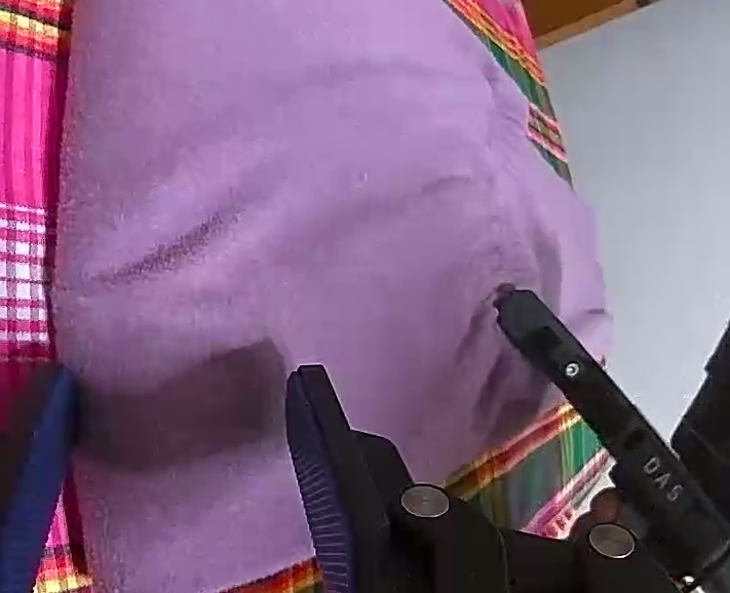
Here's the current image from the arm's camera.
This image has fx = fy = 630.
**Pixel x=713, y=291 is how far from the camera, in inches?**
41.3

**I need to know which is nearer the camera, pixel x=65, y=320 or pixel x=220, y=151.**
pixel x=65, y=320

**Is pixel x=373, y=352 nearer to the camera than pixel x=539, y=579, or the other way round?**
pixel x=539, y=579

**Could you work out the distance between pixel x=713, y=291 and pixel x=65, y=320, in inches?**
45.8

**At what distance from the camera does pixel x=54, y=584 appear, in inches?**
4.2

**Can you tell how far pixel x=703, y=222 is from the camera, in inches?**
42.1

